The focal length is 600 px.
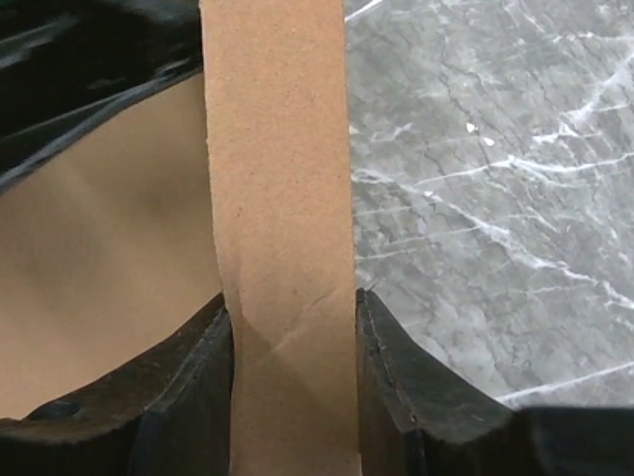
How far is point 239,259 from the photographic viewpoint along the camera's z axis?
12.3 cm

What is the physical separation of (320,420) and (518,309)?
0.17 metres

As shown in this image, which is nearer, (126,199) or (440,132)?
(126,199)

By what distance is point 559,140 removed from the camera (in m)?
0.28

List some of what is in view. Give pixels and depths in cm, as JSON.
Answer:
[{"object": "upright cardboard strip", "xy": [274, 95], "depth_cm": 12.2}]

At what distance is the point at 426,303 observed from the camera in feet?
0.89

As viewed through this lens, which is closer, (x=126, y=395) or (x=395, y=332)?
(x=126, y=395)

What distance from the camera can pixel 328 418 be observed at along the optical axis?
5.06 inches

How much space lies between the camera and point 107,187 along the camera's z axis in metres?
0.24

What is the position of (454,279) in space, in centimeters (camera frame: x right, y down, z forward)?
(6.2, 1.9, 27.2)

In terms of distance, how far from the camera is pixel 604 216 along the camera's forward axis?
28.2 cm

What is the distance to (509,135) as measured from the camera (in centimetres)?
27.3

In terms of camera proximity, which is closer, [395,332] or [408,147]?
[395,332]

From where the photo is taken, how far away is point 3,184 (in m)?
0.13

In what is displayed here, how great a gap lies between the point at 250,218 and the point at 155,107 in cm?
14.3

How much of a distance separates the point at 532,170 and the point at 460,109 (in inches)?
1.74

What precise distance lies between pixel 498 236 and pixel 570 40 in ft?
0.32

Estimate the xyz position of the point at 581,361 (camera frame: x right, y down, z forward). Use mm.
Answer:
(125, 59, 284)
